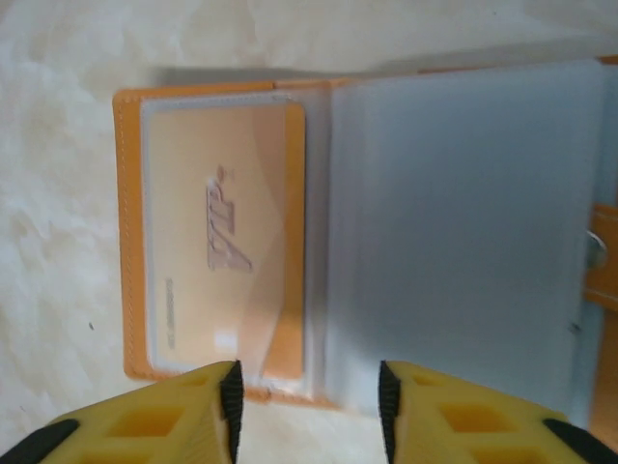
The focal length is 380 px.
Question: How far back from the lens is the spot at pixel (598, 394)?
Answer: Depth: 8.8 cm.

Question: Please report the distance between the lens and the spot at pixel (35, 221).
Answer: Close to 17.7 cm.

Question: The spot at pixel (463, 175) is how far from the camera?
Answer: Somewhere near 9.3 cm.

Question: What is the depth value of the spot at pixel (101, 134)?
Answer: The camera is 15.5 cm from the spot at pixel (101, 134).

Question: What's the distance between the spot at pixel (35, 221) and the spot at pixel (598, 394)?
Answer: Estimated: 22.1 cm.

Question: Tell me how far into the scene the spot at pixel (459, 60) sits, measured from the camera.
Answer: Estimated at 10.2 cm.

